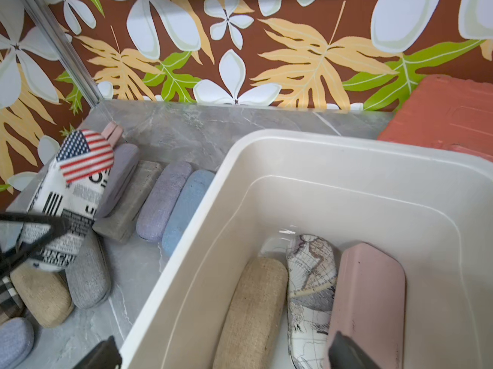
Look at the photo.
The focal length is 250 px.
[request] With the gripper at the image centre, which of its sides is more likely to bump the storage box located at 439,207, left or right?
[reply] Right.
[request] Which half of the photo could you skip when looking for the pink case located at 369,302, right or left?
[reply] Left.
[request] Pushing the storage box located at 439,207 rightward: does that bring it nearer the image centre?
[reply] No.
